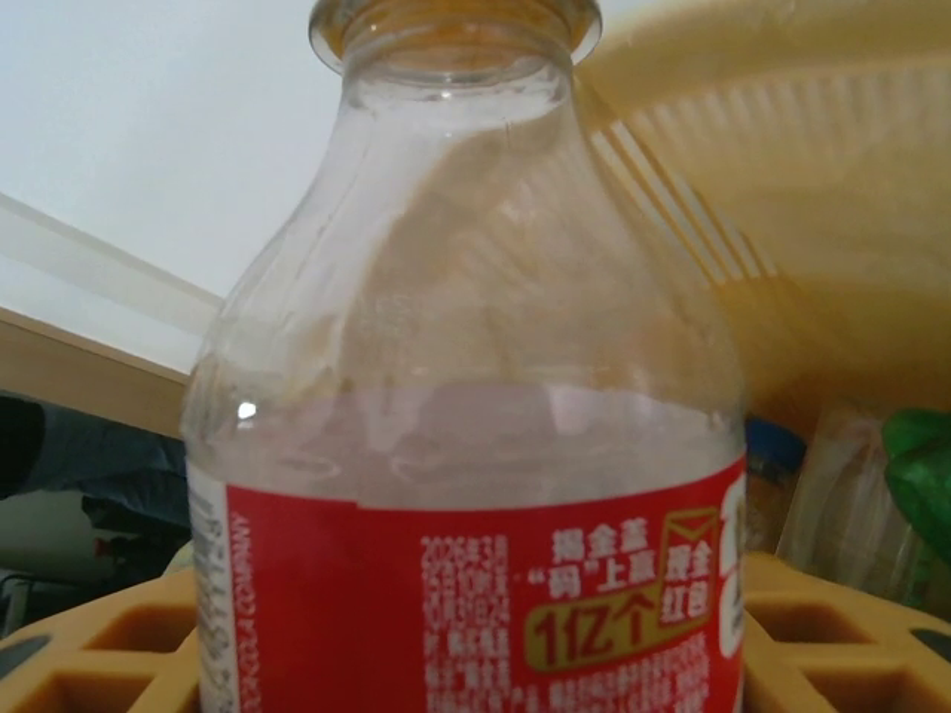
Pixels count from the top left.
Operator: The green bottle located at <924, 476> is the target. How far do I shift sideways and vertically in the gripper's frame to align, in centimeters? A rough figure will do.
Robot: To line the gripper up with the green bottle located at <924, 476> in its own frame, it should move 14 cm right and 4 cm down.
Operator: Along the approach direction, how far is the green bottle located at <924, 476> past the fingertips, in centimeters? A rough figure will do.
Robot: Around 7 cm forward.
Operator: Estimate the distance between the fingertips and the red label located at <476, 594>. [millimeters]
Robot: The fingertips are 44 mm from the red label located at <476, 594>.
